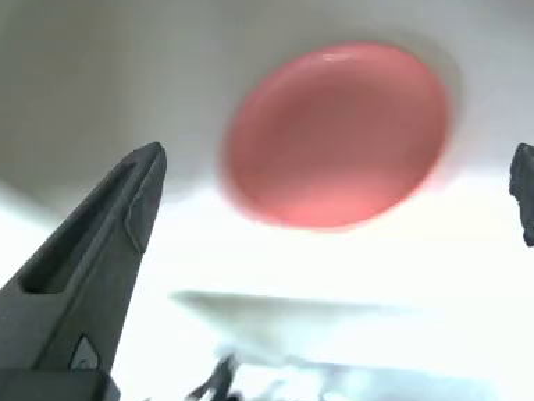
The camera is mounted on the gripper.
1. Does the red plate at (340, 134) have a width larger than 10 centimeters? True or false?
true
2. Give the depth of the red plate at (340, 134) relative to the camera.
approximately 329 millimeters
